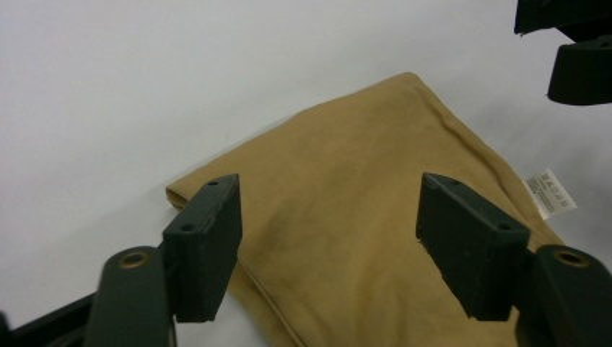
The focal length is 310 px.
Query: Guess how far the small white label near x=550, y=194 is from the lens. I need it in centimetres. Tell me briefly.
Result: Looks like 17.8 cm.
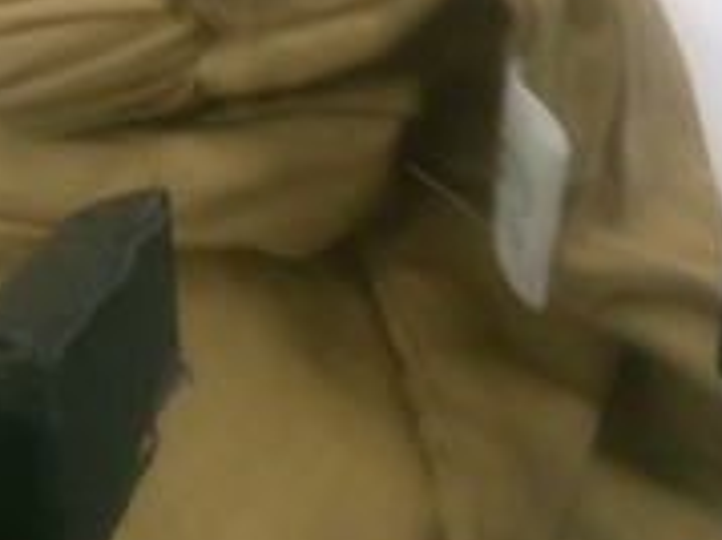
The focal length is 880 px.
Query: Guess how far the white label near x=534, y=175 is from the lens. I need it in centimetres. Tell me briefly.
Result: Looks like 13.2 cm.
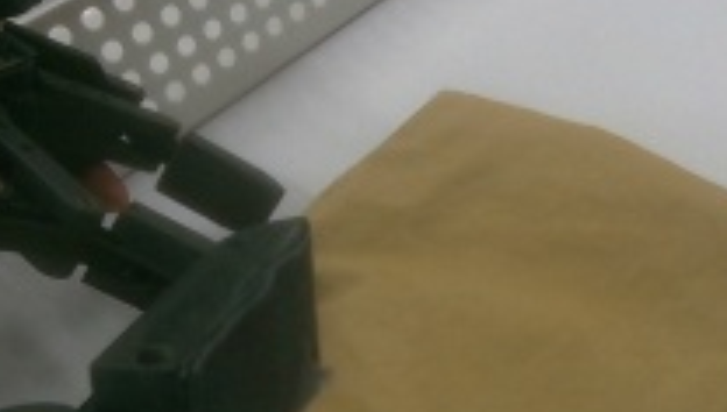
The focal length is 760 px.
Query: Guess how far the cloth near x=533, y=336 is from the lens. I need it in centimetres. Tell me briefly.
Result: Looks like 22.1 cm.
